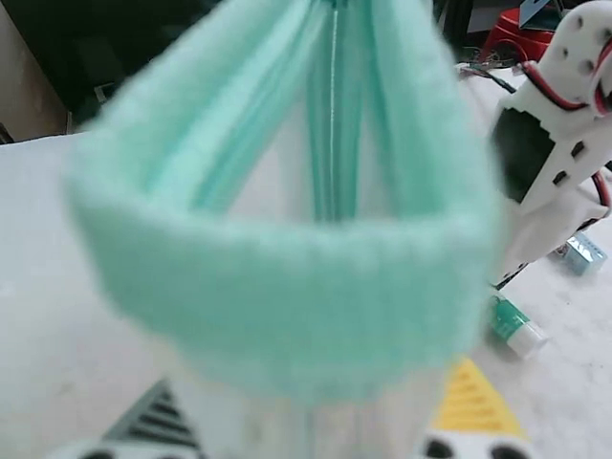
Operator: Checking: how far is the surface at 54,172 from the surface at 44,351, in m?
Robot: 0.196 meters
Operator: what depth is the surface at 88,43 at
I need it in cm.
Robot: 137.8 centimeters
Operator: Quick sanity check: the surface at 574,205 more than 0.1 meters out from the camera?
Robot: yes
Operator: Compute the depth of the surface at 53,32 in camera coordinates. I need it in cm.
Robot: 131.0 centimeters
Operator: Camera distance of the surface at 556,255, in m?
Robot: 0.305 meters
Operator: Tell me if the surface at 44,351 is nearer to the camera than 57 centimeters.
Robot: yes
